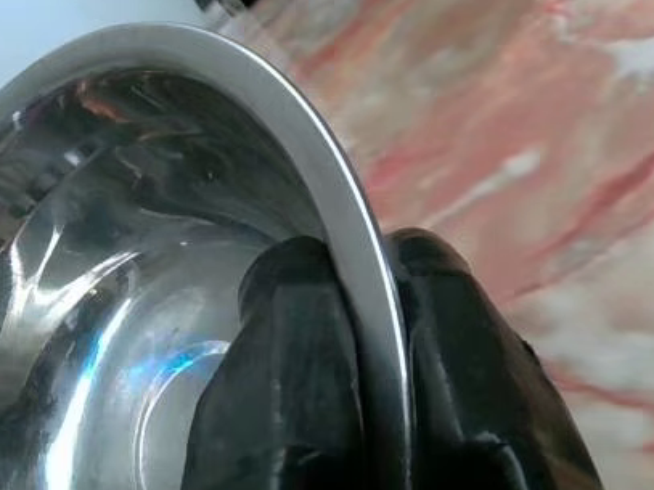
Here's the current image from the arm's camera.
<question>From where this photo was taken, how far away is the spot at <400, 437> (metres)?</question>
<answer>0.063</answer>
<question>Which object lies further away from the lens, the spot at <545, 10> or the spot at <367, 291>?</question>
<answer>spot at <545, 10></answer>
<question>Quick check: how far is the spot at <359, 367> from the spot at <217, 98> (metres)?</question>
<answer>0.053</answer>
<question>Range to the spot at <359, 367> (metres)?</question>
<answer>0.067</answer>
